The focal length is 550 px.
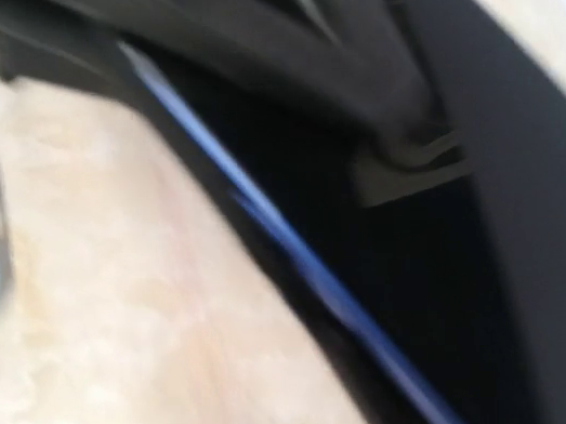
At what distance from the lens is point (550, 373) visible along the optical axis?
8.5 centimetres

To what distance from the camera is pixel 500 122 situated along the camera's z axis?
101 millimetres

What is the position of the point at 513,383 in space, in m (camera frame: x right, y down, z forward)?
(0.037, 0.027, 0.083)

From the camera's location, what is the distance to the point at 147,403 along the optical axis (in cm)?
18.8

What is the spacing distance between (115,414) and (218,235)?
0.084 metres

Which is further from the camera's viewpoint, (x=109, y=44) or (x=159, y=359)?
(x=159, y=359)

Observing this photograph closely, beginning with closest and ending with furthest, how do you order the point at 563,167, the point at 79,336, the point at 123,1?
the point at 123,1
the point at 563,167
the point at 79,336

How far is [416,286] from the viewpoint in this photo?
3.35 inches

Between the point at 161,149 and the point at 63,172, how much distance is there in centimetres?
4.4

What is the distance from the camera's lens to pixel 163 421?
0.613ft

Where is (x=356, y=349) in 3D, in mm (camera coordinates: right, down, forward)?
(12, 22, 85)

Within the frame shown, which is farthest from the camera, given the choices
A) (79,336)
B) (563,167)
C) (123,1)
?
(79,336)

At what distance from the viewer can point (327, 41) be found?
8.5cm

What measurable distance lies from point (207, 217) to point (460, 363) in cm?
16.2

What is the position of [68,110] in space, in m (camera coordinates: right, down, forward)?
(-0.094, -0.044, 0.229)

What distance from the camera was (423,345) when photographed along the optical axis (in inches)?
3.22

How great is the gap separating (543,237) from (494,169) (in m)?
0.015

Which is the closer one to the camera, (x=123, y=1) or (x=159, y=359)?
(x=123, y=1)

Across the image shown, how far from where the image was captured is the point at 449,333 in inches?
3.29

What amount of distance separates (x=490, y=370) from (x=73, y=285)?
0.522 feet

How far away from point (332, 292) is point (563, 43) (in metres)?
0.449

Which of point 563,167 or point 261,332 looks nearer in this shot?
point 563,167

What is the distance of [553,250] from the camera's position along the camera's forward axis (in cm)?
9.4
